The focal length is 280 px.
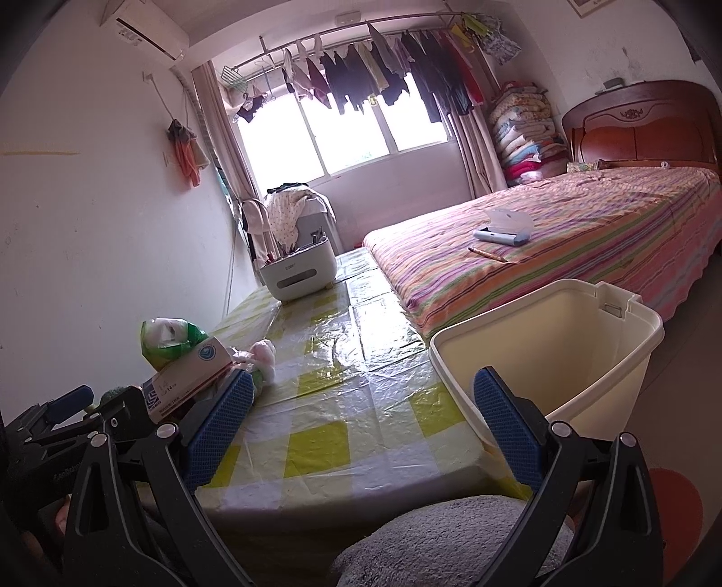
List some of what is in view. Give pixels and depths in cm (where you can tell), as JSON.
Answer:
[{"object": "crumpled clear bag", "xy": [262, 357]}, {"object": "cream bin", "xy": [546, 357], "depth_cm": 28.8}, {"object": "green plastic bag", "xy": [165, 339], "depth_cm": 26.0}]

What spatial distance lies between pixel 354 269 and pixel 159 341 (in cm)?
63.9

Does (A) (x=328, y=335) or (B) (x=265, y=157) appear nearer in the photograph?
(A) (x=328, y=335)

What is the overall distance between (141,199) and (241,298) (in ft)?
2.73

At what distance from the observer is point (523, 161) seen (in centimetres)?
211.5

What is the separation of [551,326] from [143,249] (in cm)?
118.7

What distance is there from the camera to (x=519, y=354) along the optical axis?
11.39 inches

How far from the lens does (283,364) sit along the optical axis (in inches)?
15.14

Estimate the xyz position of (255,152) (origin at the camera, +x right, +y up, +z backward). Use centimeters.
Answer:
(-114.6, 153.3, -252.4)

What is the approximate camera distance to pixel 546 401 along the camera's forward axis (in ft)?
0.93

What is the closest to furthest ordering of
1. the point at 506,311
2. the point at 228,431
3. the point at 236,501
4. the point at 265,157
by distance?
1. the point at 228,431
2. the point at 236,501
3. the point at 506,311
4. the point at 265,157

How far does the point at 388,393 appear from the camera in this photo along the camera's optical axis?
242mm

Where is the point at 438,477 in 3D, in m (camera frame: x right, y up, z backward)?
(0.046, -0.111, -0.140)

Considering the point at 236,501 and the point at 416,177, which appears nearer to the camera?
the point at 236,501

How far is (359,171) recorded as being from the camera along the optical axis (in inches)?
106.95

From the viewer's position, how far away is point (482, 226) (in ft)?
2.45

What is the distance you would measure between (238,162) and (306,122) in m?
1.23

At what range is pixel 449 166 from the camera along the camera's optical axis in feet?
8.94
